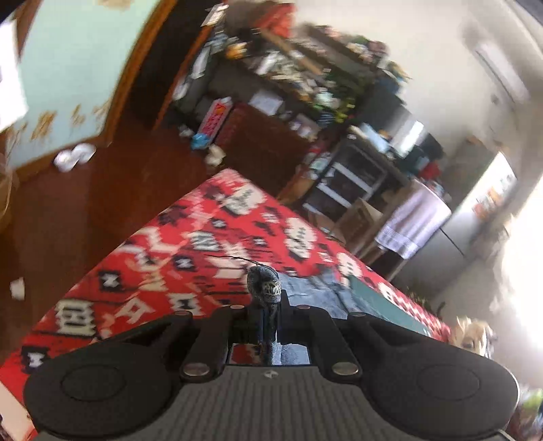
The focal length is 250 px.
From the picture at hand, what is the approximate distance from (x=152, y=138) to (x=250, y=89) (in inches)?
30.75

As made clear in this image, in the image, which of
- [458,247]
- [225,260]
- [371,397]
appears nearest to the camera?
[371,397]

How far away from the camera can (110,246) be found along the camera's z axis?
31.29 inches

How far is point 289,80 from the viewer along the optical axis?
1.43 metres

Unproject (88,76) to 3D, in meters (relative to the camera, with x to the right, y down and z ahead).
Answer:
(-0.800, -0.704, 0.710)

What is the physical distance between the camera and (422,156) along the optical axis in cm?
144.7

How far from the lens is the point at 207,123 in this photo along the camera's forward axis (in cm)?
173.6

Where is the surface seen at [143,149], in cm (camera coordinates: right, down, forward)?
(-79.8, -54.7, 136.3)

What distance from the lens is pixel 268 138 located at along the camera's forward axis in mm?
1660

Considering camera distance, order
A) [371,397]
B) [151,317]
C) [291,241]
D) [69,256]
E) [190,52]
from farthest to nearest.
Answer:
[190,52], [69,256], [291,241], [151,317], [371,397]

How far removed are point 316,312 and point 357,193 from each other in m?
1.99

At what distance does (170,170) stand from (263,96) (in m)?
0.81

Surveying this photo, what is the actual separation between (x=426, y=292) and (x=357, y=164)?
1.23 metres

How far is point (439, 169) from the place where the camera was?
175.1 cm

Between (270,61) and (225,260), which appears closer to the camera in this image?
(225,260)

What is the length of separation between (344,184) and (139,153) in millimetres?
1504

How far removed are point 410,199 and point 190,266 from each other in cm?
108.7

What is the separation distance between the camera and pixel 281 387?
0.05 metres

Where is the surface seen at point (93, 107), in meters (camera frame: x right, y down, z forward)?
(-0.875, -0.640, 0.891)

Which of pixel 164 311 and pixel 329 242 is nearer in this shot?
pixel 164 311

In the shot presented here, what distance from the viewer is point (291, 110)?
1633 millimetres

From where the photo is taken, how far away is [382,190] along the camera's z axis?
1.84m

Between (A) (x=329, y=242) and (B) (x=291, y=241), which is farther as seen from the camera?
(A) (x=329, y=242)
